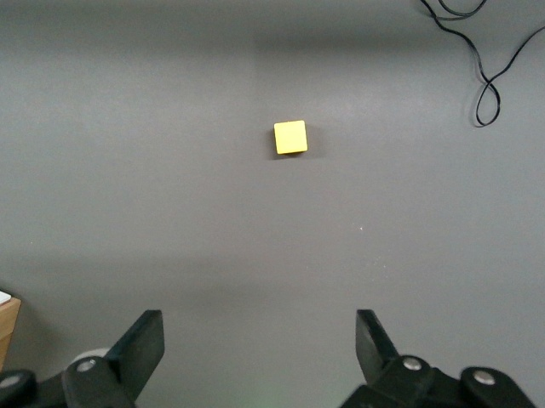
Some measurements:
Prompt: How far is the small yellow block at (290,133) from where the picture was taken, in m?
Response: 0.545

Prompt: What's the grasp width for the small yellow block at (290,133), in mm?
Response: 51

